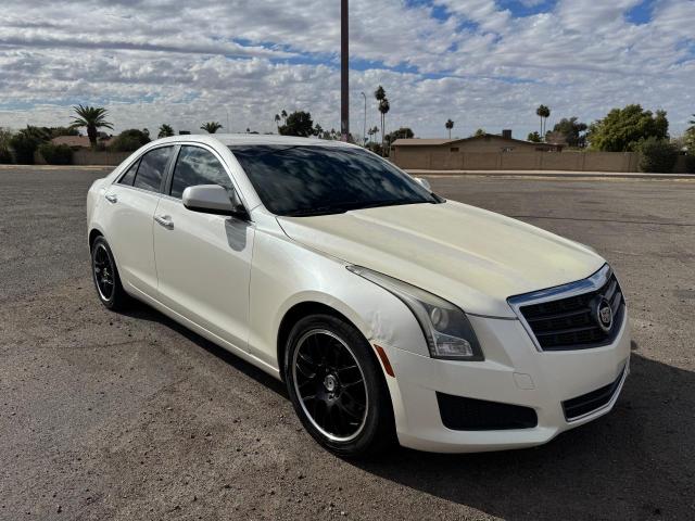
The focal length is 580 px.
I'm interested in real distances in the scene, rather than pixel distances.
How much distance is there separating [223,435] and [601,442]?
210cm

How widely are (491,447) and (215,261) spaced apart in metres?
2.00

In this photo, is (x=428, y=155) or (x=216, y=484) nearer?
(x=216, y=484)

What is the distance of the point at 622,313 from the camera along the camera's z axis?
3275mm

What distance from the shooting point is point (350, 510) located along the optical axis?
261cm

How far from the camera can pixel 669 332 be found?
4949 mm

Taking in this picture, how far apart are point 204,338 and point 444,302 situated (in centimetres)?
237

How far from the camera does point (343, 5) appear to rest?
14.1m

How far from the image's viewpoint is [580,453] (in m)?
3.06

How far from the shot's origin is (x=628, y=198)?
19000mm

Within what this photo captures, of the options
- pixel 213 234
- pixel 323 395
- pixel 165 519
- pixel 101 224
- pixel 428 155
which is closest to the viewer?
pixel 165 519

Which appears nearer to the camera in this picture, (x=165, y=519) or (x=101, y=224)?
(x=165, y=519)

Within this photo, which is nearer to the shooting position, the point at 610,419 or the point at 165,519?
the point at 165,519

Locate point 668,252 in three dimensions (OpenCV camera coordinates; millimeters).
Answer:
(4875, -124, 8758)

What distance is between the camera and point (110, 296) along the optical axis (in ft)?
17.7

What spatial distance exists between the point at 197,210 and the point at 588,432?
2.64 m

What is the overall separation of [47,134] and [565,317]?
75.9 meters

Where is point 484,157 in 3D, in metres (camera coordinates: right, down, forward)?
(12.97, -9.69, 54.44)

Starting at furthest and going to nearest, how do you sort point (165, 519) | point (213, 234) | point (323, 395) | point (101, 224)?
point (101, 224) → point (213, 234) → point (323, 395) → point (165, 519)

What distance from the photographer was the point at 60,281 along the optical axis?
6609 mm

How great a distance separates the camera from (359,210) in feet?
12.3

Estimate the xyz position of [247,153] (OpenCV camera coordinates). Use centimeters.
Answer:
(-69, -74, 398)

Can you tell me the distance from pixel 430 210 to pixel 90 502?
2.69 metres
